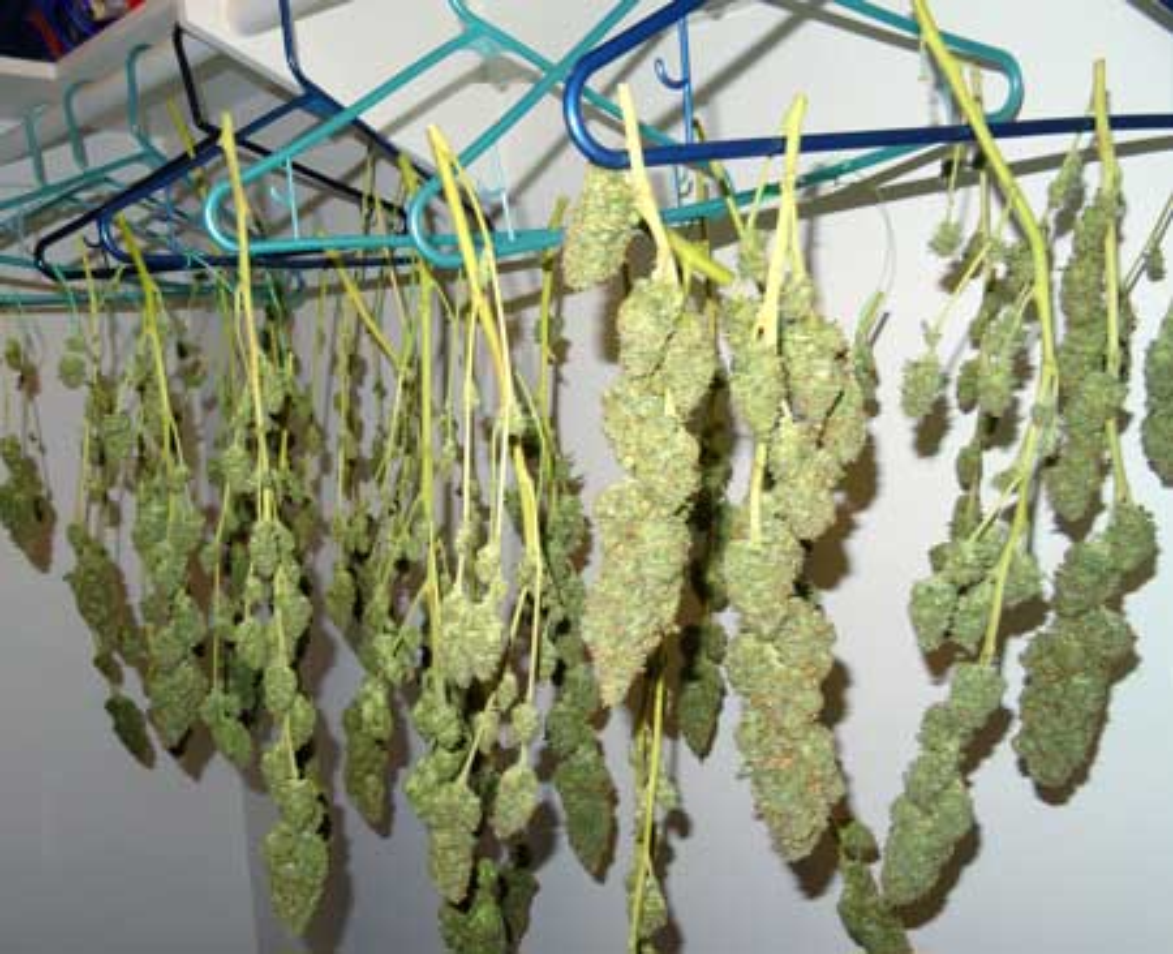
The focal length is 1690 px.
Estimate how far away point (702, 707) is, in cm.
134.3
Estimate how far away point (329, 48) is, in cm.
151.4
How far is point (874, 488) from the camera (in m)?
1.526
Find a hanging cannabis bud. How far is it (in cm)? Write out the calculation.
Location: (775, 533)
Edge pixels: (785, 856), (801, 100)
Apparent size = sqrt((801 - 785)^2 + (856 - 100)^2) = 756 px
Real size: about 41.6 cm
Distance = focal length * real size / apparent size = 1690 * 41.6 / 756 = 93.0 cm
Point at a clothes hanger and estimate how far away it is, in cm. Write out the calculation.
Location: (254, 147)
Edge pixels: (100, 233), (363, 123)
Apparent size = sqrt((363 - 100)^2 + (233 - 123)^2) = 285 px
Real size: about 24.3 cm
Distance = focal length * real size / apparent size = 1690 * 24.3 / 285 = 144.1 cm
